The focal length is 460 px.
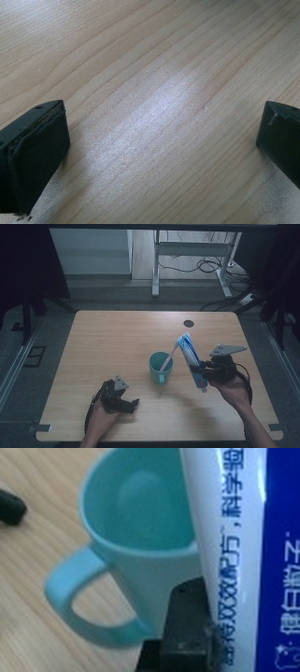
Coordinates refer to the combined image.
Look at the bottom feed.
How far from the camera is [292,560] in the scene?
0.07 meters

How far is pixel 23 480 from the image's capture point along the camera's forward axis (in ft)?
1.30

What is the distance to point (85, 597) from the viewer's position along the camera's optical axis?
305 millimetres

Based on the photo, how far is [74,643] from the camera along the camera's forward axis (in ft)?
0.93

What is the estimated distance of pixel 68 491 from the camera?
0.38 metres

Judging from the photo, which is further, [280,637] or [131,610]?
[131,610]

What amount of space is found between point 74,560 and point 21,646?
115 mm

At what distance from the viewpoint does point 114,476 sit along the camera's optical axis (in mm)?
236

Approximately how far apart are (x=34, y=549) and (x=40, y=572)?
0.02 m

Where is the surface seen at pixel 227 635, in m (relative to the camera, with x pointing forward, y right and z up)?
(0.078, 0.014, -0.013)

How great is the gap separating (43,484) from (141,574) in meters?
0.22

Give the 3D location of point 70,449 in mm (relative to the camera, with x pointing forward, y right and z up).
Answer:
(413, -66, 95)

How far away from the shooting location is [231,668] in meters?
0.08

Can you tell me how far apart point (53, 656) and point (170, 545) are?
97mm

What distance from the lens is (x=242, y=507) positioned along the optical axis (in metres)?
0.07

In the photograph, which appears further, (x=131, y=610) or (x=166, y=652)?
(x=131, y=610)
